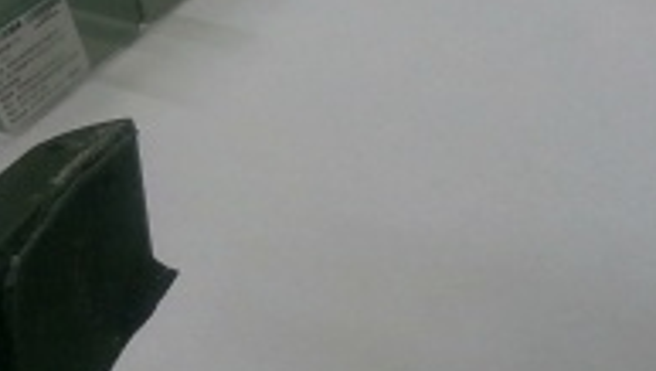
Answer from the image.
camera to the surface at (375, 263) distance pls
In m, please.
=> 0.177
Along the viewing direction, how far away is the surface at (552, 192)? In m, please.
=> 0.187
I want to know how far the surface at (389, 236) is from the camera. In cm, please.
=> 18.3
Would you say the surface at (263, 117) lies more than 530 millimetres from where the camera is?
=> Nope
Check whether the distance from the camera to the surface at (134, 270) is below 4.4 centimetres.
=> Nope
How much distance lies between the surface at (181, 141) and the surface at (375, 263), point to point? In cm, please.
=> 7.5
